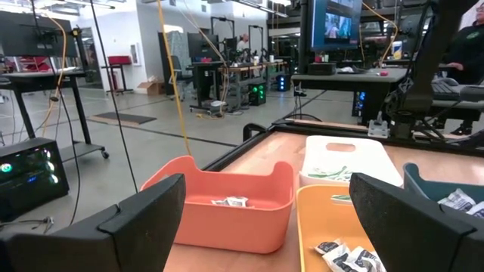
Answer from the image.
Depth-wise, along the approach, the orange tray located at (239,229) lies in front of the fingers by 14 cm.
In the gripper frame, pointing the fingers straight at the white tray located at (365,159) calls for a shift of 21 cm to the right and 13 cm down.
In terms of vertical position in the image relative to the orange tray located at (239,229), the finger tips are further up.
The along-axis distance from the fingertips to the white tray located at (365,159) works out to 31 cm.
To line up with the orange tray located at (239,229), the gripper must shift left.
